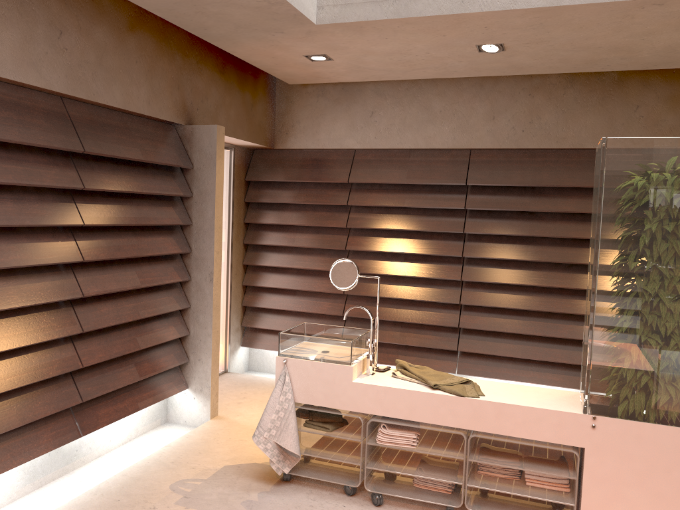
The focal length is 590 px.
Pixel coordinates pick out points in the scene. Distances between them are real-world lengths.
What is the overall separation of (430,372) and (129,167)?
2101mm

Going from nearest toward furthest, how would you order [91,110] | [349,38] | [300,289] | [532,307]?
[91,110] < [349,38] < [532,307] < [300,289]

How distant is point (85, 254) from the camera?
10.2ft

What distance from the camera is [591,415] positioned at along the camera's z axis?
2.57 metres

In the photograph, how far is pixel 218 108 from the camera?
436cm

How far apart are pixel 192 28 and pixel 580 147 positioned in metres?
2.87

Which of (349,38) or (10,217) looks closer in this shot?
(10,217)

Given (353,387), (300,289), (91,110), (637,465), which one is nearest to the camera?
(637,465)

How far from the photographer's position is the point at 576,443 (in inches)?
102

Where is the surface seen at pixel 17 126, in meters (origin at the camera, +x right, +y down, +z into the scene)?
(-1.48, -0.59, 2.71)

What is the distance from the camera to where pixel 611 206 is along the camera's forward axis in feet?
8.21

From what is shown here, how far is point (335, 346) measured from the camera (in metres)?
2.97

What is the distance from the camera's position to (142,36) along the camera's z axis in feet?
11.6

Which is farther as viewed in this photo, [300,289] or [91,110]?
[300,289]

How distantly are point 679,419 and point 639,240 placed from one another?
2.51 feet

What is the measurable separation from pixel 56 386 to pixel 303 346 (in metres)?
1.30

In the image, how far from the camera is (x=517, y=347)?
4593 millimetres

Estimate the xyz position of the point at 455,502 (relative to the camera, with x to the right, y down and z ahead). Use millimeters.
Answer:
(557, 1195, 2844)

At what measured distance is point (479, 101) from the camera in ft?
15.2

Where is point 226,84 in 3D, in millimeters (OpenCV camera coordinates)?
(-855, -1286, 4446)

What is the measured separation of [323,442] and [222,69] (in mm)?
2779

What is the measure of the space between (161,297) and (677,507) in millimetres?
3004
